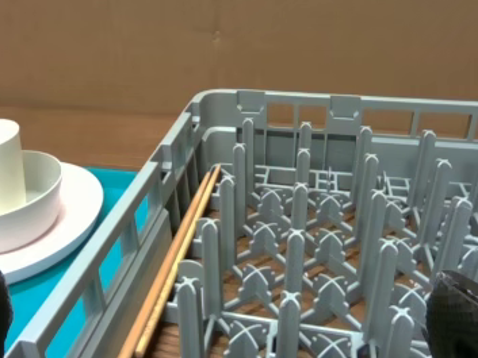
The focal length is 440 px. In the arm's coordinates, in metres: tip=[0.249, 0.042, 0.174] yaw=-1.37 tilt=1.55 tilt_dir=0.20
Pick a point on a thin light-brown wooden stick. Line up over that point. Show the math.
Thin light-brown wooden stick: at (156, 300)
Where the gripper would land: below the picture
Gap right in the picture: about -0.045 m
Gap up in the picture: about 0.149 m
Picture right, in the arm's axes = (cos(yaw), sin(yaw)) = (cos(-1.37), sin(-1.37)) = (0.199, -0.980)
Picture up, in the arm's axes = (-sin(yaw), cos(yaw)) = (0.980, 0.199)
Move = gap right * picture right + gap up * picture up = -0.045 * (0.199, -0.980) + 0.149 * (0.980, 0.199) = (0.137, 0.074) m
Target = tip + move = (0.249, 0.042) + (0.137, 0.074) = (0.386, 0.116) m
Distance to move = sqrt(0.137^2 + 0.074^2) = 0.156 m
Lined up to begin with (within 0.02 m)? 0.156 >= 0.02, so no
